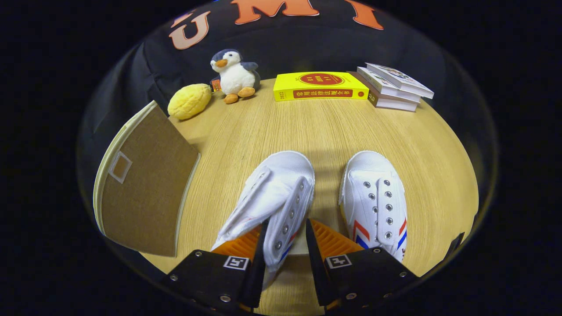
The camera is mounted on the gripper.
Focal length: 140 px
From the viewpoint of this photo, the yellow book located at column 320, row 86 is 31.9 cm away.
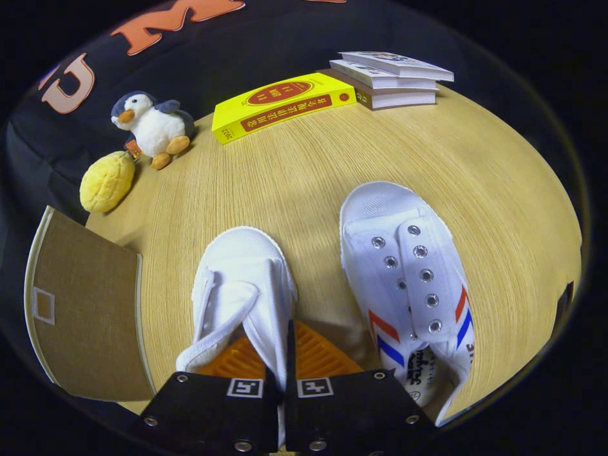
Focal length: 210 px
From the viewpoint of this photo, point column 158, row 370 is 15.1 cm away.
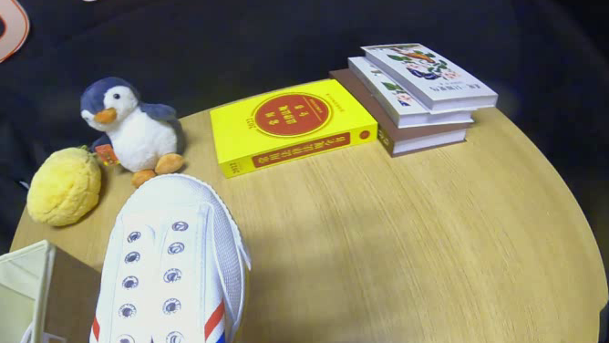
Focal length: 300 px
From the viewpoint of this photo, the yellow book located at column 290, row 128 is 48.3 cm away.
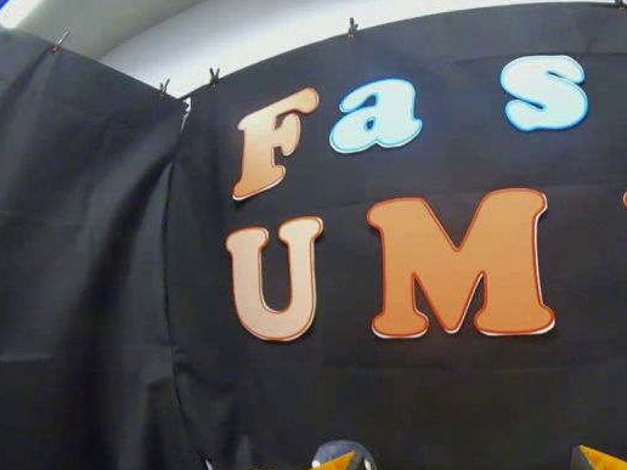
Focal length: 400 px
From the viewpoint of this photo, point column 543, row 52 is 75.0 cm away.
